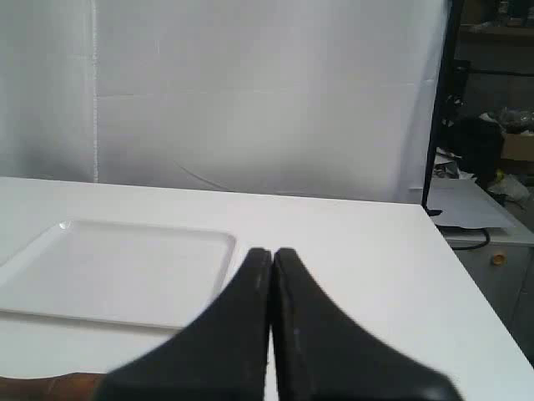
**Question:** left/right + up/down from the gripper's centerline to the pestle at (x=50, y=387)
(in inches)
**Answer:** left: 6.4 inches / down: 7.0 inches

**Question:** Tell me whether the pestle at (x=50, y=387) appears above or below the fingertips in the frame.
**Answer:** below

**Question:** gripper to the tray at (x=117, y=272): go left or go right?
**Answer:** left

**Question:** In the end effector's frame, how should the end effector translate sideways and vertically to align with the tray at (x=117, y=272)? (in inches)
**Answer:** left: 6.8 inches / down: 7.7 inches

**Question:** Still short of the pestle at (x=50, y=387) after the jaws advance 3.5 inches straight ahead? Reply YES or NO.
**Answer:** YES

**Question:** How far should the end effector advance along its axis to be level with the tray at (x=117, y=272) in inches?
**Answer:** approx. 12.7 inches

